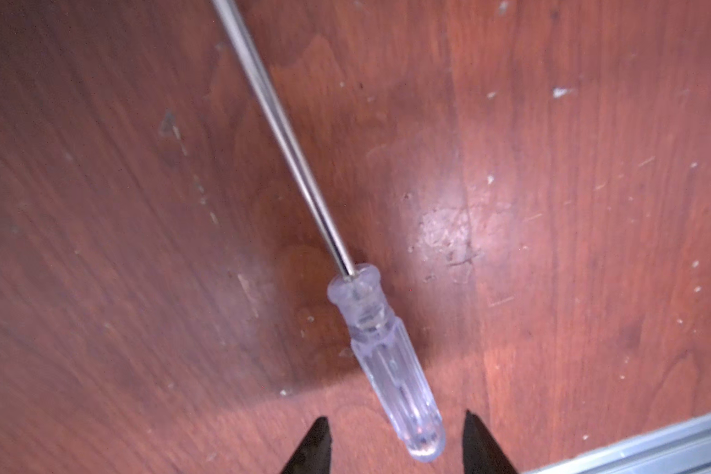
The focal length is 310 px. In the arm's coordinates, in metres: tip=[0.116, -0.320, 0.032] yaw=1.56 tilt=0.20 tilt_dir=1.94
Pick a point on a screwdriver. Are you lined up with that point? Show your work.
Screwdriver: pixel (383, 349)
Going straight down, the gripper lands at: (397, 403)
Error right in the image ≈ -0.004 m
Error up in the image ≈ 0.019 m
Image right, in the arm's axes = (cos(yaw), sin(yaw)) = (cos(1.56), sin(1.56)) = (0.011, 1.000)
Image up, in the arm's axes = (-sin(yaw), cos(yaw)) = (-1.000, 0.011)
Move = error right * image right + error up * image up = -0.004 * (0.011, 1.000) + 0.019 * (-1.000, 0.011) = (-0.019, -0.004) m
Target = tip + move = (0.116, -0.320) + (-0.019, -0.004) = (0.097, -0.324) m
Length of the move = sqrt((-0.019)^2 + (-0.004)^2) = 0.019 m
Lined up (within 0.02 m)? 0.019 < 0.02, so yes
